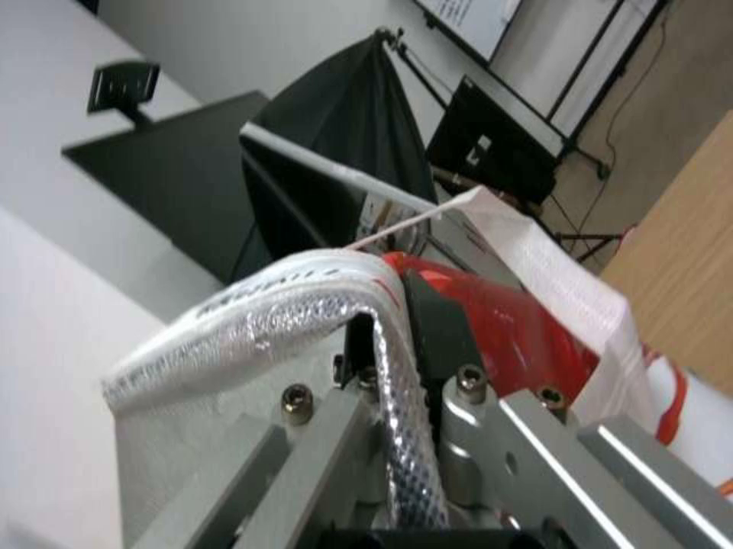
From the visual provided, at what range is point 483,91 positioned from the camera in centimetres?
242.0

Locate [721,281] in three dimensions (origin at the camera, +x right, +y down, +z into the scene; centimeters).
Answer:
(45.1, 0.2, 46.5)

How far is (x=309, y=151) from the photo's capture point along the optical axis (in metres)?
1.09

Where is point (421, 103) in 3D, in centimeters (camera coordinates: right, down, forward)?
(37.1, -89.3, 248.7)

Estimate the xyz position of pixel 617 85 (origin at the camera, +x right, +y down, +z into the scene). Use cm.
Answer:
(160.7, -93.8, 233.6)

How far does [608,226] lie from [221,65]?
2.57m

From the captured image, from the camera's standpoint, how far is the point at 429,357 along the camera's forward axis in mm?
103

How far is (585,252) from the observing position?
6.155 ft

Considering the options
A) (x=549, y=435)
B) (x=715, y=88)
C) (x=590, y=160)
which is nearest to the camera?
(x=549, y=435)

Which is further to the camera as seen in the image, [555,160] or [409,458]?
[555,160]

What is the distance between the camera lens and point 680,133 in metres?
1.66

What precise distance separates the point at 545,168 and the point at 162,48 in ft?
9.13

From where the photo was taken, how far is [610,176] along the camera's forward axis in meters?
2.00

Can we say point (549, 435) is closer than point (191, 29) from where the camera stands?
Yes

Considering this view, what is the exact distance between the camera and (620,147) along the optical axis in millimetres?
2032

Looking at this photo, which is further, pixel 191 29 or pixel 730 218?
pixel 191 29

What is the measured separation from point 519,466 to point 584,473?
13 millimetres

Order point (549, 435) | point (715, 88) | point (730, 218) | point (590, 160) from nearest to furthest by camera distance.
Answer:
1. point (549, 435)
2. point (730, 218)
3. point (715, 88)
4. point (590, 160)

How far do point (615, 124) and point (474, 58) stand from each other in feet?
2.93

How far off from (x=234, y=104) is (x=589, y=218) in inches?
73.21

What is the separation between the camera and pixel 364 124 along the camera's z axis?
1.16m

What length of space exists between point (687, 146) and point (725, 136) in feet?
4.53

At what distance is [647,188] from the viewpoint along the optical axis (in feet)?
5.59
